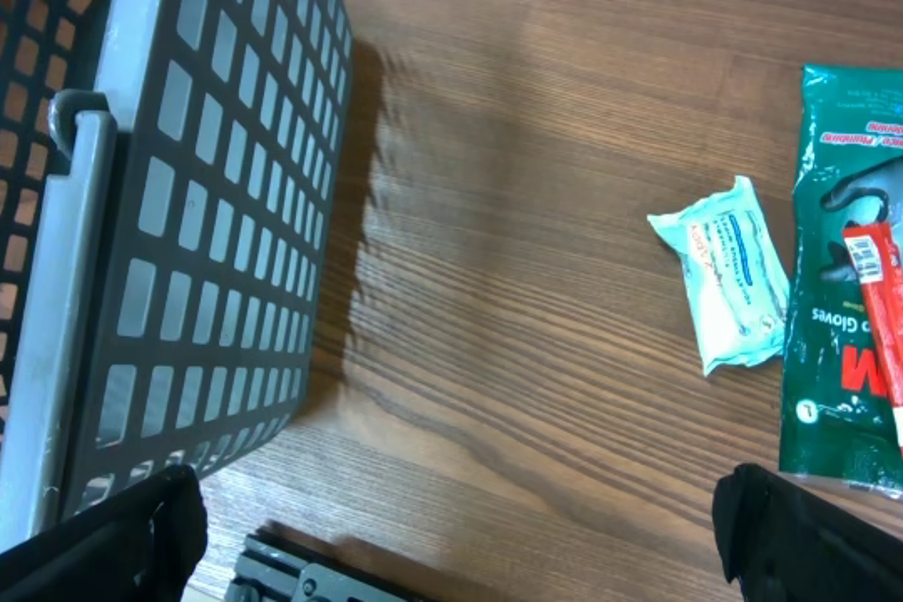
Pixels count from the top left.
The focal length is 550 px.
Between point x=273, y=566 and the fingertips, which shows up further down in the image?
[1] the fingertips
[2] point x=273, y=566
2
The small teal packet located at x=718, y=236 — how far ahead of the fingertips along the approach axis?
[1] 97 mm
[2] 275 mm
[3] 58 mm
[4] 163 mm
2
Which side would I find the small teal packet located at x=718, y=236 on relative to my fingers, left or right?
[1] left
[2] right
2
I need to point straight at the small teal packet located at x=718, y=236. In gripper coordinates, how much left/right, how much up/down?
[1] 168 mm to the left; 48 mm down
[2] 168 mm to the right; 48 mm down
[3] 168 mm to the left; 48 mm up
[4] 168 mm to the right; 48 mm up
2
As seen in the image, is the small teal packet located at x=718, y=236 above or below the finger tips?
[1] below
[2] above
2
